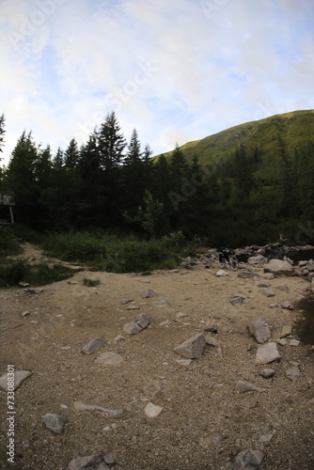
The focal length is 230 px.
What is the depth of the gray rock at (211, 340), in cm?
462.5
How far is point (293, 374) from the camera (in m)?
3.66
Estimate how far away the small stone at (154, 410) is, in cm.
293.8
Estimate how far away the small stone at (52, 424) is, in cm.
268.2
